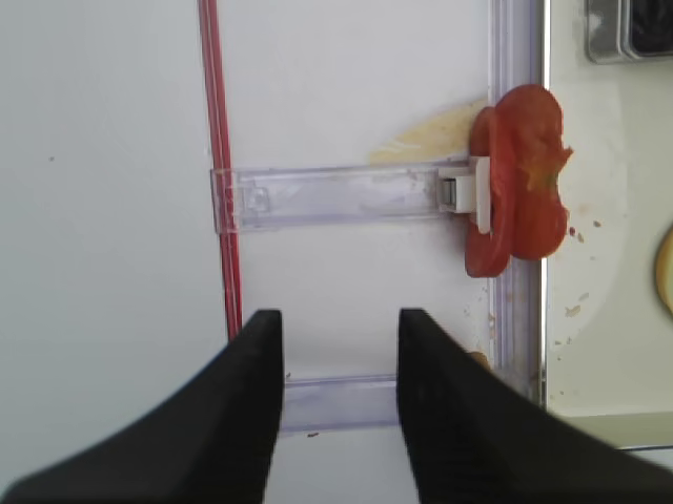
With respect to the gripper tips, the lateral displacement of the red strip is 7.1 cm to the left.
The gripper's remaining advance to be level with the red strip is 21.3 cm.
